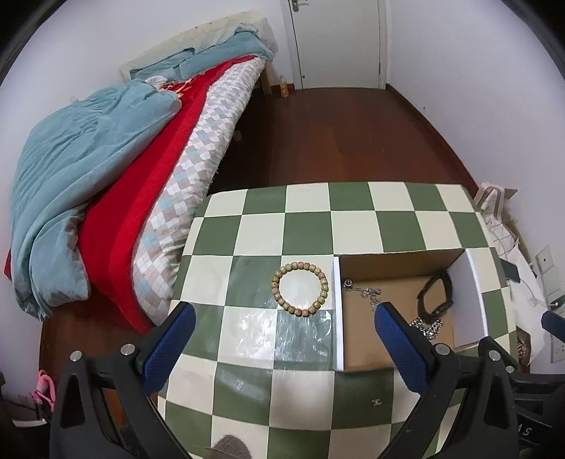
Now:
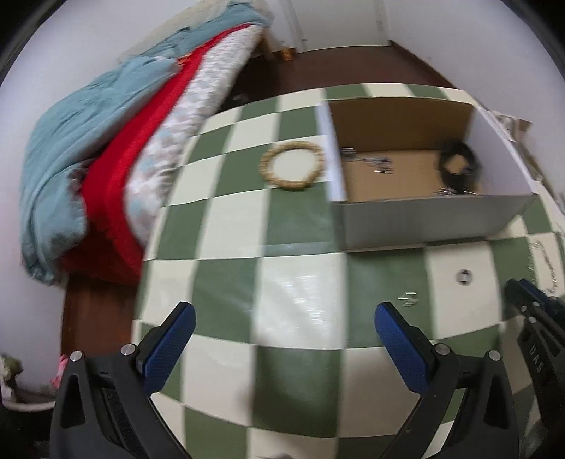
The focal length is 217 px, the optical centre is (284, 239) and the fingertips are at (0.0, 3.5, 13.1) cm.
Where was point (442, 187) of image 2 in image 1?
[418, 317]
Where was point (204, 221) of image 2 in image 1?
[217, 329]
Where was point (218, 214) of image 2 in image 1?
[230, 325]
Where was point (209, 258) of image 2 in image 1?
[227, 362]
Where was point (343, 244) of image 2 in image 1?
[334, 369]
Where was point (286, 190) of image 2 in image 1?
[293, 314]
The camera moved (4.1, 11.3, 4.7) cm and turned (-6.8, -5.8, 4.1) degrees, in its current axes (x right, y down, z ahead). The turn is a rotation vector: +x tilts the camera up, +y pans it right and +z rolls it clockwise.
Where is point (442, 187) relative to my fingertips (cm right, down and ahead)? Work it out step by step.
Match in image 1: (418, 317)
Lens distortion: too large to triangulate
Estimated depth ~ 17.5 cm
Right of the camera ~ 16.3 cm
Down from the camera ~ -5.4 cm
From the fingertips = (right, down, depth) - fingertips = (16.3, -5.4, 17.5) - (0.0, 3.5, 13.1) = (16.3, -8.9, 4.4) cm
Between the fingers? no
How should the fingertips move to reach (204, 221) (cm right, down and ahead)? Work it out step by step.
Match in image 1: (217, 329)
Lens distortion: too large to triangulate
Estimated depth ~ 23.9 cm
Right of the camera ~ -9.3 cm
Down from the camera ~ -2.1 cm
From the fingertips = (right, down, depth) - fingertips = (-9.3, -2.1, 23.9) - (0.0, 3.5, 13.1) = (-9.3, -5.6, 10.8) cm
Between the fingers? no
